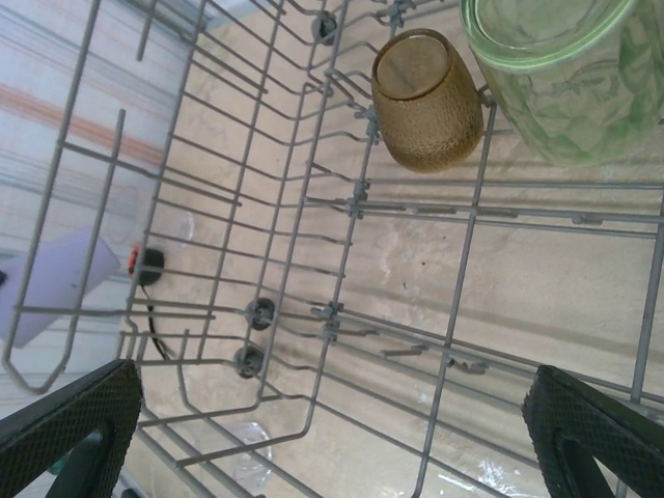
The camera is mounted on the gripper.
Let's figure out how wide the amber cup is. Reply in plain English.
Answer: Width-wise, the amber cup comes in at 63 mm.
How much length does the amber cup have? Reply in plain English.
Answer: The physical length of the amber cup comes to roughly 94 mm.
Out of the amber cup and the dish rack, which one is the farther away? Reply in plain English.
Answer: Of the amber cup and the dish rack, the camera is farther from the dish rack.
